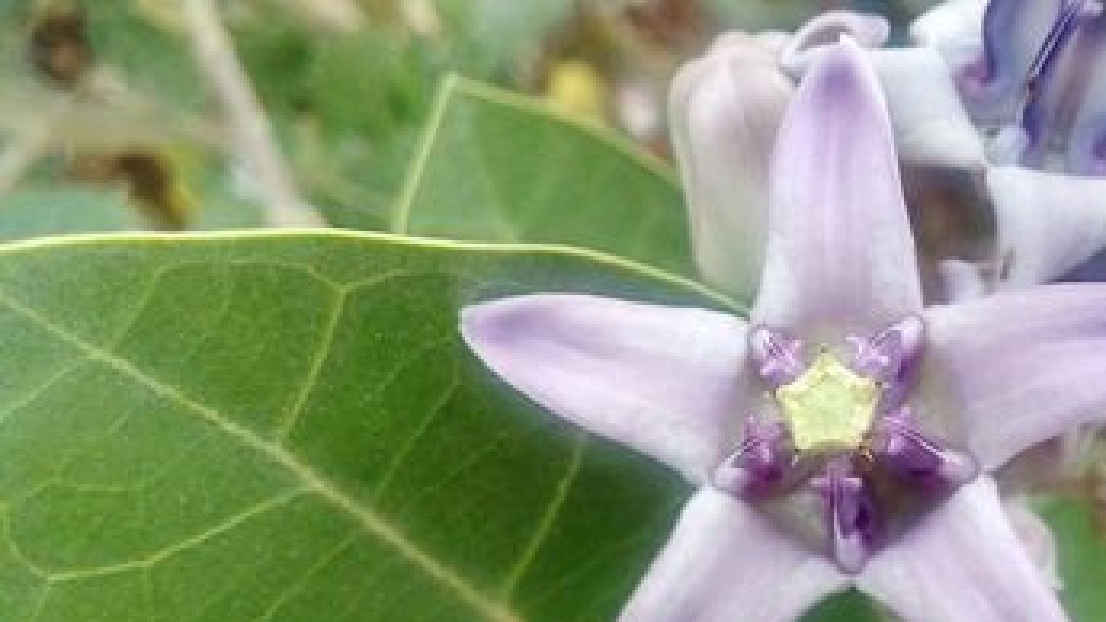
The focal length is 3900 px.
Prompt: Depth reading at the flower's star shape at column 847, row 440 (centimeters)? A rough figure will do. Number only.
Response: 20

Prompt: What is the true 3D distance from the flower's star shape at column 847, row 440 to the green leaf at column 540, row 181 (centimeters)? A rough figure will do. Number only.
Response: 6

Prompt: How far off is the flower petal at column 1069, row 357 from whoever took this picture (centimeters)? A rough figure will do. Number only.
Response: 20

